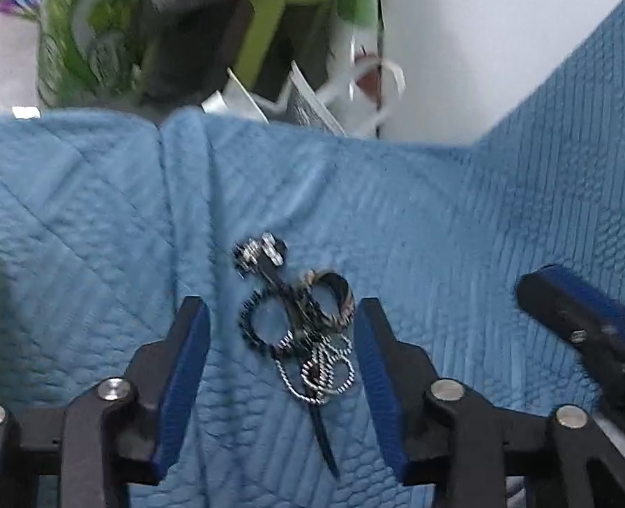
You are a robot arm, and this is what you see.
1. Estimate the camera's range to the spot at (528, 225). In inches, please.
17.5 inches.
2. Estimate depth: the spot at (165, 129). In inches, please.
13.3 inches.
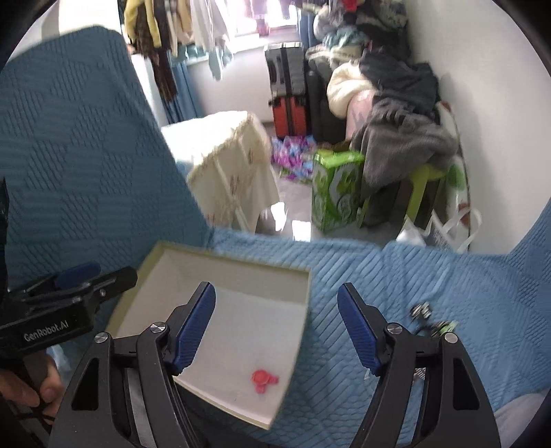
3. Estimate the camera's range to the spot at (213, 75). In inches, please.
50.5 inches.
4. Estimate depth: the spot at (229, 187). In inches, please.
22.8 inches.
